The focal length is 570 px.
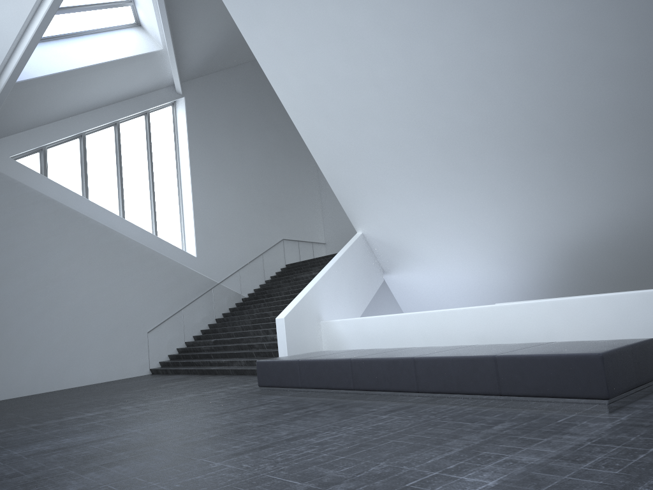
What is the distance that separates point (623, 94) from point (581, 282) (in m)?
5.92

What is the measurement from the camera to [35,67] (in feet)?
45.3

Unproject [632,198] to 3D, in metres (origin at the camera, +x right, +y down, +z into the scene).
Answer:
(5.75, -0.87, 10.63)

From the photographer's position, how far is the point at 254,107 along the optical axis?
23.9 metres

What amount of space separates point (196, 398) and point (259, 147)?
15.5 metres

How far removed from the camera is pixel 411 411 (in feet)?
21.5

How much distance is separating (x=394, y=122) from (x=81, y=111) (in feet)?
31.6

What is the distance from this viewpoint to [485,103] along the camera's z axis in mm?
10698

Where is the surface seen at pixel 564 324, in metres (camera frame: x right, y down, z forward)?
(3.99, 1.33, 9.48)

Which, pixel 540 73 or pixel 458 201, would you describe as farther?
pixel 458 201

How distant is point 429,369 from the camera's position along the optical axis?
687 centimetres

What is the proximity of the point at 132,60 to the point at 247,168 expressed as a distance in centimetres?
720

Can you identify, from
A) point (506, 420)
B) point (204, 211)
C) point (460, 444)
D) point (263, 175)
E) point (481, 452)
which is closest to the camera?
point (481, 452)

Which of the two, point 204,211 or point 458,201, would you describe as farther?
point 204,211

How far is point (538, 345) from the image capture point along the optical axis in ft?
22.7

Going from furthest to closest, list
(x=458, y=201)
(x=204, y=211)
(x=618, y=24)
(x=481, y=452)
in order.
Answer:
1. (x=204, y=211)
2. (x=458, y=201)
3. (x=618, y=24)
4. (x=481, y=452)

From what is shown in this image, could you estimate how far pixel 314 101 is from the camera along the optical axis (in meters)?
13.6

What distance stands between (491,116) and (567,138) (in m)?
1.45

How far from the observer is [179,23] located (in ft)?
55.2

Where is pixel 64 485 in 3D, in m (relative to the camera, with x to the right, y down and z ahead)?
(-2.20, 2.02, 4.74)

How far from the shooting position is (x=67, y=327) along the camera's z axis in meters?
15.3

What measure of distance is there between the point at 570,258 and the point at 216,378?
8.76 meters

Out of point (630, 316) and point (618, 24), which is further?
point (630, 316)
